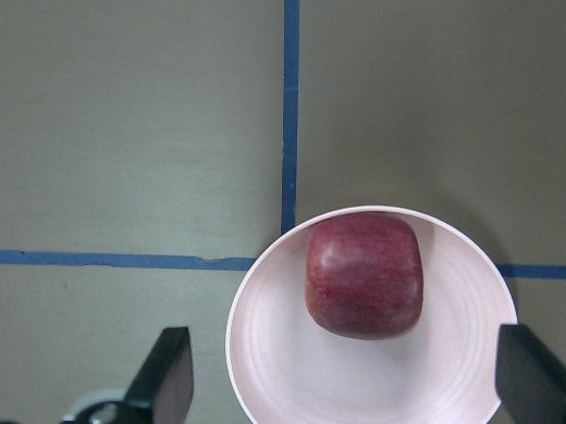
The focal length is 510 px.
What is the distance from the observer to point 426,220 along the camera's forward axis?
318 millimetres

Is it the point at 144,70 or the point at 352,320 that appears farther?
the point at 144,70

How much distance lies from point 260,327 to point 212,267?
0.178 feet

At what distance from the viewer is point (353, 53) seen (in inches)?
12.88

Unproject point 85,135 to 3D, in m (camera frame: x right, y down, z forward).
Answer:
(-0.132, -0.052, 0.349)

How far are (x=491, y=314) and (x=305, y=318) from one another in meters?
0.128

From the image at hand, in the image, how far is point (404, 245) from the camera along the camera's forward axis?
0.280 m

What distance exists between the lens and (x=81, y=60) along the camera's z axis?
0.338 meters

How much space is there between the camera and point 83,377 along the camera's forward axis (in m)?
0.388

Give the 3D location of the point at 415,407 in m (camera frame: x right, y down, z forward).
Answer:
(0.098, 0.144, 0.370)

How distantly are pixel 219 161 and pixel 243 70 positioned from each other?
62mm

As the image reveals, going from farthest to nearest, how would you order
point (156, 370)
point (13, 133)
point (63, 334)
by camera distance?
point (63, 334) > point (13, 133) > point (156, 370)

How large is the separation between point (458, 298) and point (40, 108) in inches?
12.28

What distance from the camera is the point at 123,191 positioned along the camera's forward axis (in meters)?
0.355

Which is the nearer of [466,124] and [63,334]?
[466,124]

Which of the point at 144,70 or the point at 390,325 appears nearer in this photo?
the point at 390,325

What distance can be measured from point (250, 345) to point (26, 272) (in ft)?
0.555

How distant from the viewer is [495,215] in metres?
0.344

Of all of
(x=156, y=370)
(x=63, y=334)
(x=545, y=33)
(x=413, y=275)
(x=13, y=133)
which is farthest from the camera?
(x=63, y=334)

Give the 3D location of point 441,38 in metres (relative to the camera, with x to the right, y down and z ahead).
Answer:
(0.101, -0.111, 0.322)

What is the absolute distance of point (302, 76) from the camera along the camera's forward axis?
332mm

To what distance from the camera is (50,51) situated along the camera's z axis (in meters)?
0.338

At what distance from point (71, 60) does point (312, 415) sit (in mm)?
299
